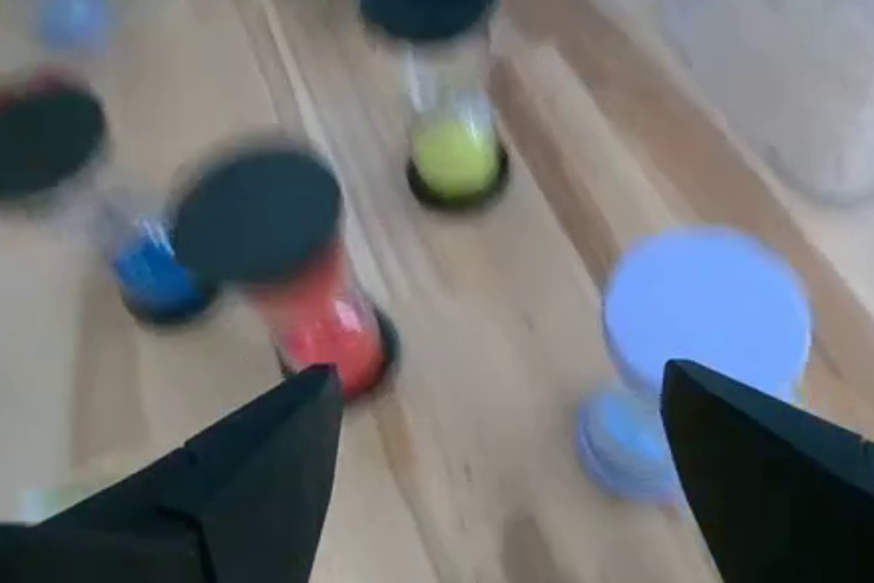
[request] I need the width of the top cap at (261, 205). (Unit: metres)
[reply] That'd be about 0.044 meters.
[request] What distance is the top cap at (261, 205) from the camera at, in metres?
[reply] It's 0.169 meters away.
